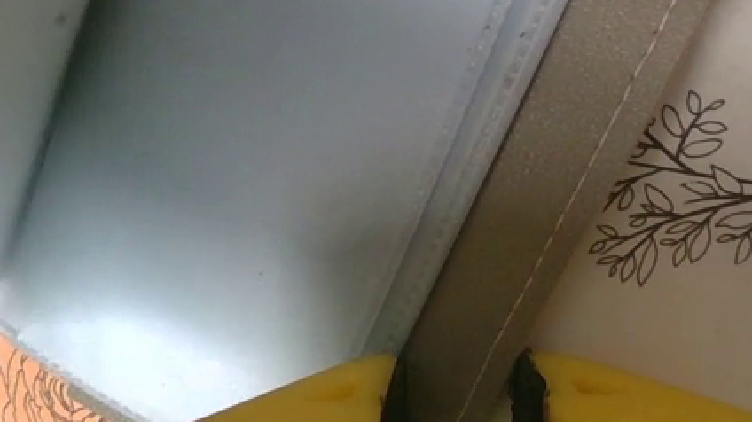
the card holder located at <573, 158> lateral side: right
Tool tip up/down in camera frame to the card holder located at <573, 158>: up
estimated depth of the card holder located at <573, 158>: 83mm
